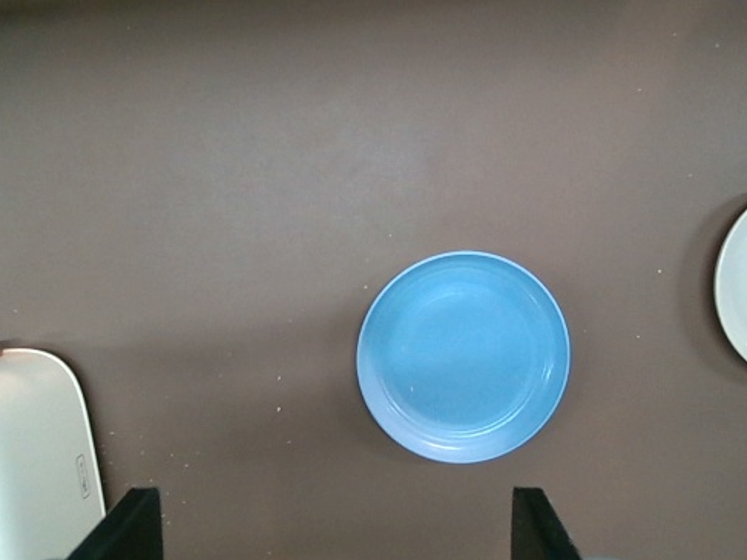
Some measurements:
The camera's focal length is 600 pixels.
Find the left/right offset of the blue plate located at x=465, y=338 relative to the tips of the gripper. Right 9.4 cm
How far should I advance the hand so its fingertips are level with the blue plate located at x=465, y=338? 39.7 cm
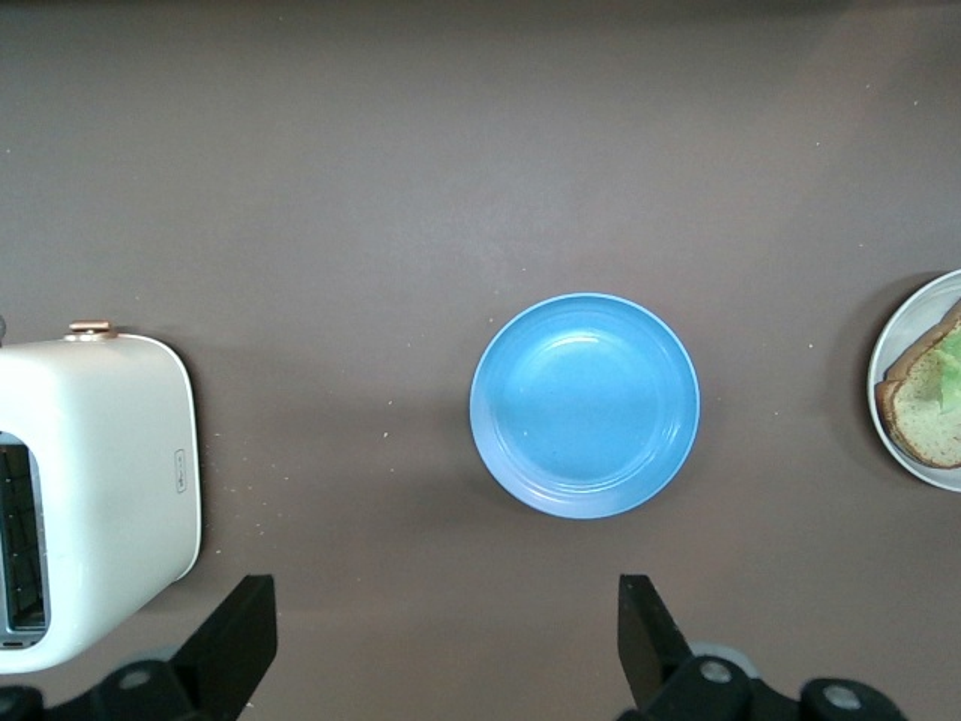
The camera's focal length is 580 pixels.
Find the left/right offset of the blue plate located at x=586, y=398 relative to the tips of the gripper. Right 9.9 cm
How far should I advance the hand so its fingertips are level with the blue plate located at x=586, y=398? 35.7 cm
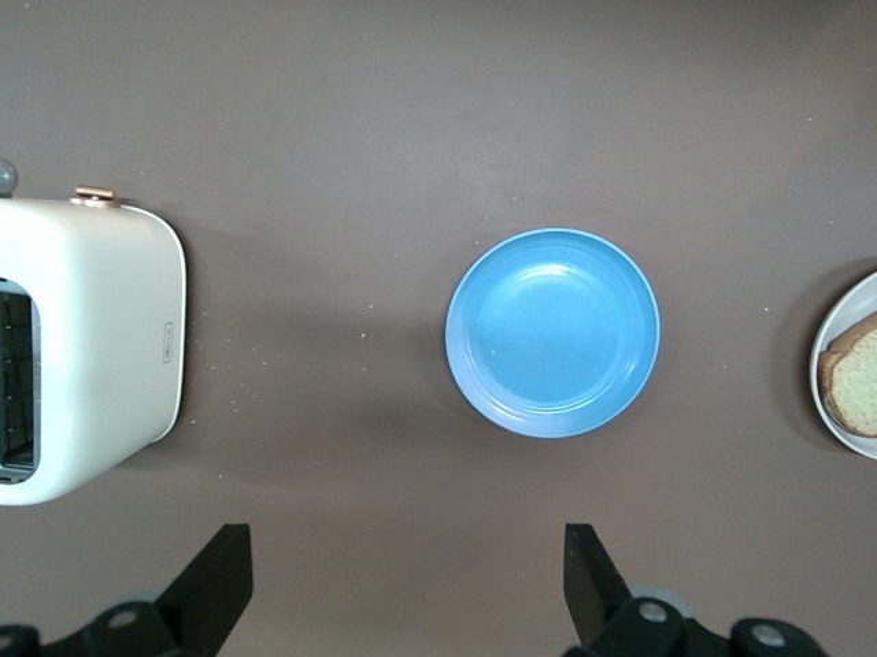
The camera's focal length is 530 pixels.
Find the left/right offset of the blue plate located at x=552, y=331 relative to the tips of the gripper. Right 11.5 cm
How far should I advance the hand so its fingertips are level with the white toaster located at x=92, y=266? 21.9 cm
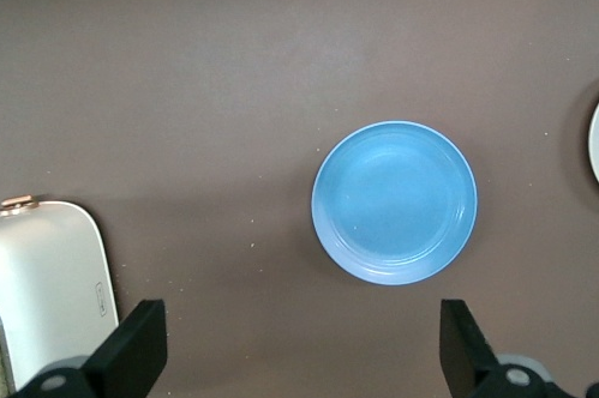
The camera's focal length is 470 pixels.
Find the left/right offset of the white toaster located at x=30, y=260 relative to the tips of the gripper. Left 26.8 cm
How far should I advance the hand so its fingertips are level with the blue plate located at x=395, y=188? 40.2 cm
